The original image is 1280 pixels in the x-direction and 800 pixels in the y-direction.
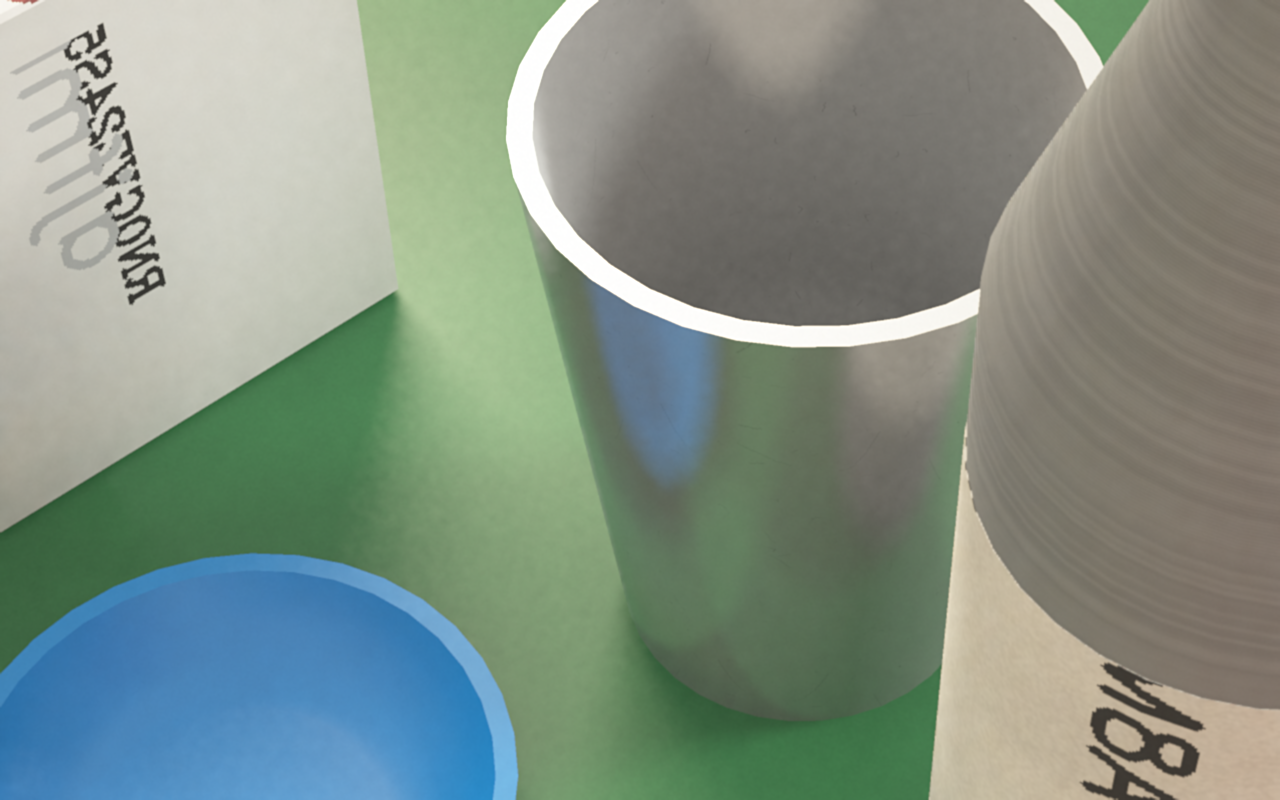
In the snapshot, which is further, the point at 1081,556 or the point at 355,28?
the point at 355,28

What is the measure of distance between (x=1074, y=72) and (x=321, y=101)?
0.121m

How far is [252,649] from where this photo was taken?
39.8 cm

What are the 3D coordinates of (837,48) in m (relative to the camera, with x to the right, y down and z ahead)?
(0.027, -0.048, 0.373)

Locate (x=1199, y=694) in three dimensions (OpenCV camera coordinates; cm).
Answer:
(5.3, 2.8, 25.9)

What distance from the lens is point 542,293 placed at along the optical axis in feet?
1.474

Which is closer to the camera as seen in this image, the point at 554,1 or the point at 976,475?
the point at 976,475

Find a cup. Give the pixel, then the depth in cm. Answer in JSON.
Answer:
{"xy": [794, 219], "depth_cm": 39.4}

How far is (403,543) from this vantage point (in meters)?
0.418

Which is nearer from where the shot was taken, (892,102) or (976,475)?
(976,475)

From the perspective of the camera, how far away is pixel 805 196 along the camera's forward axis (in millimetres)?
391

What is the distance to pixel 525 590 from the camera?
16.19 inches

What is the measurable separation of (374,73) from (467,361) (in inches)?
2.74

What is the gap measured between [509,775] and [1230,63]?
181 mm

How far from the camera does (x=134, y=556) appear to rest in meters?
0.417

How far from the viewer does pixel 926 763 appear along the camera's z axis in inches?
15.35

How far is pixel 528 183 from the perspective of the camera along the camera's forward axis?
1.091ft

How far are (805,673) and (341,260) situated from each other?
10.6cm
